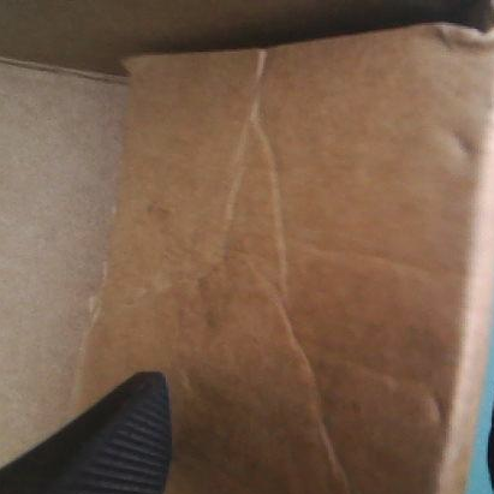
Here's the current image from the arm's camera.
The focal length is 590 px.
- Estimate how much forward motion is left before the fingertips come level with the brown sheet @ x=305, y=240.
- Around 0.4 in.
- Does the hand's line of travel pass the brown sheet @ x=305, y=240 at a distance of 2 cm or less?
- No.
